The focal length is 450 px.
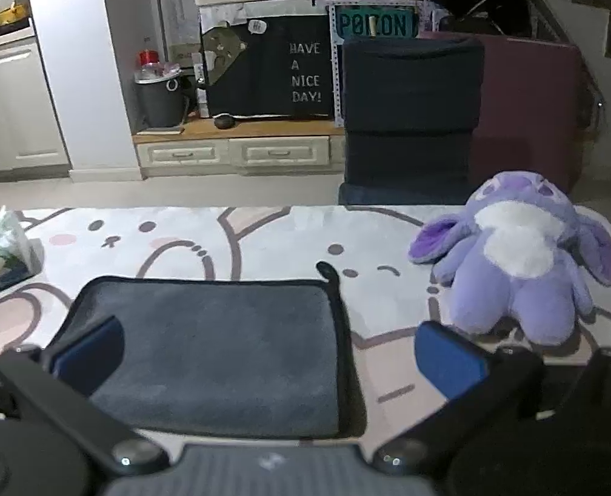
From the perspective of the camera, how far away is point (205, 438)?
0.346 m

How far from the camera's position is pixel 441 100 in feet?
3.650

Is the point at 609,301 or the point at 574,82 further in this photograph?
the point at 574,82

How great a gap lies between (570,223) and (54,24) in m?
2.250

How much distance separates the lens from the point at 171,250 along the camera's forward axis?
556 millimetres

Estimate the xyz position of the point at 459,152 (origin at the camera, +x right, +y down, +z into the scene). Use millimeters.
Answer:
(439, -265, 1210)

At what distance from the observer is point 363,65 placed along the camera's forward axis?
1047 mm

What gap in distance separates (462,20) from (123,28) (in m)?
1.585

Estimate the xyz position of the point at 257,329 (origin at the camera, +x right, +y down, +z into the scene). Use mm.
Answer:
(-46, 80, 435)

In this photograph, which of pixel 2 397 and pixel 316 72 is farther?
pixel 316 72

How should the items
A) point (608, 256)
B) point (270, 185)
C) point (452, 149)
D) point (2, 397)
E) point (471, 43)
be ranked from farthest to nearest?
point (270, 185), point (452, 149), point (471, 43), point (608, 256), point (2, 397)

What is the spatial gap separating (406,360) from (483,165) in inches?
64.38

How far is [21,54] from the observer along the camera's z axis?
185.2cm

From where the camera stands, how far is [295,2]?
5.822 feet

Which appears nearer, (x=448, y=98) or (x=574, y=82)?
(x=448, y=98)

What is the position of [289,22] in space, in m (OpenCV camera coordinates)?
(-0.059, -1.001, 1.833)

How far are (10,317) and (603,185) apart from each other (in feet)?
8.465

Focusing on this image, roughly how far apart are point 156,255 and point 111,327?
45.0cm

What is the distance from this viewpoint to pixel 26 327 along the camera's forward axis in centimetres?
44.6

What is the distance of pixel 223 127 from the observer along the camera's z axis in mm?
2120

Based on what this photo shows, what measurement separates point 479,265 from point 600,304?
0.581ft

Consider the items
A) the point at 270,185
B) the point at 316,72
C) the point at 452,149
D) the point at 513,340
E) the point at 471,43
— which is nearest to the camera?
the point at 513,340

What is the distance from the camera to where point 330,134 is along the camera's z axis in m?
2.071
